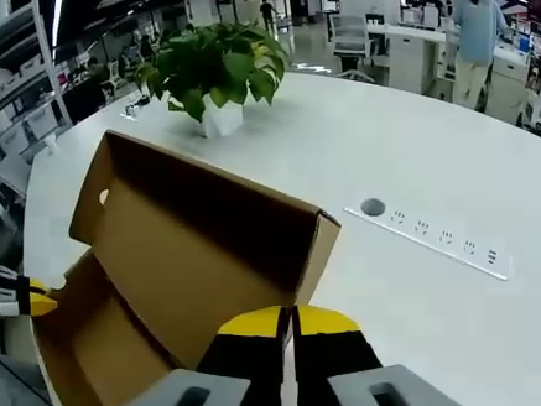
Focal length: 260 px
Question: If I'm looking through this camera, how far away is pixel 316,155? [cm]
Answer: 53.0 cm.

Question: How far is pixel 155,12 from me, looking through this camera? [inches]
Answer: 172.2 in.

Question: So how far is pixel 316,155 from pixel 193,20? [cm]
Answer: 636.4 cm.

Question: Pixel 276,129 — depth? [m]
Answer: 0.644 m.

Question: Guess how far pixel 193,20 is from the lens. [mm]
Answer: 4893 mm.

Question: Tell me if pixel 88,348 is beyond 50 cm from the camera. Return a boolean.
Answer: False

